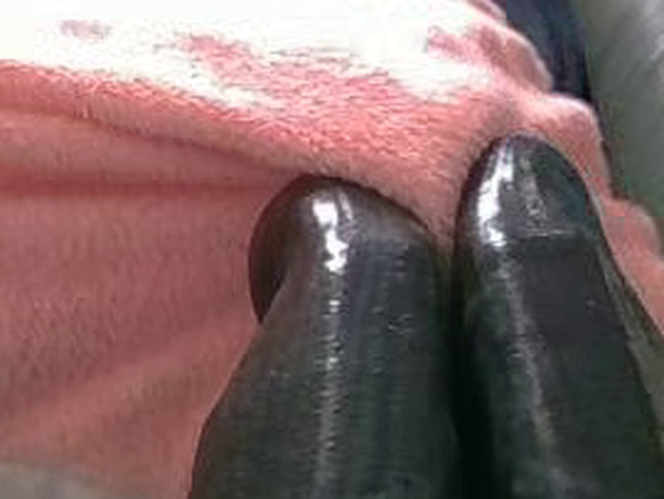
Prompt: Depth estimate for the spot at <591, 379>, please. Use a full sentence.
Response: From the viewpoint of this photo, the spot at <591, 379> is 6.3 cm away.

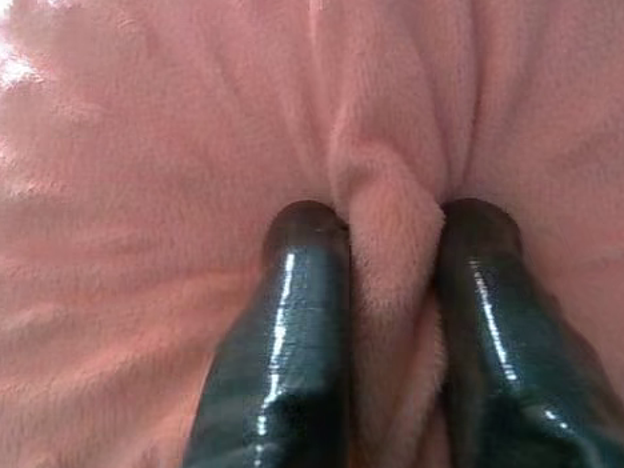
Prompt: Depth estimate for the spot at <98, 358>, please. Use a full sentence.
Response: From the viewpoint of this photo, the spot at <98, 358> is 10.4 cm away.

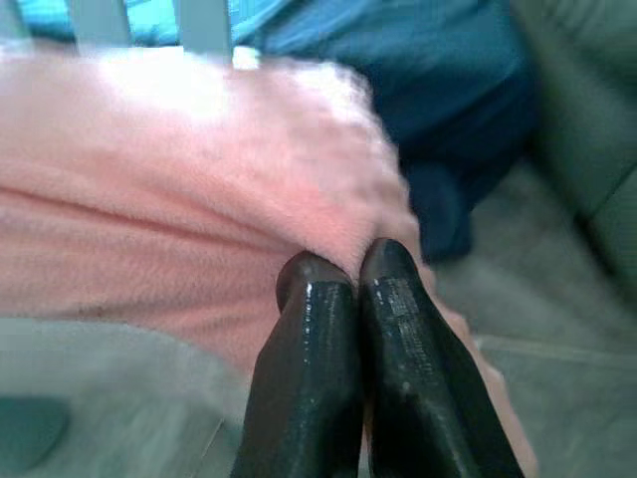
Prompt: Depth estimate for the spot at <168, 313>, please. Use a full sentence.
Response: From the viewpoint of this photo, the spot at <168, 313> is 10.5 cm away.

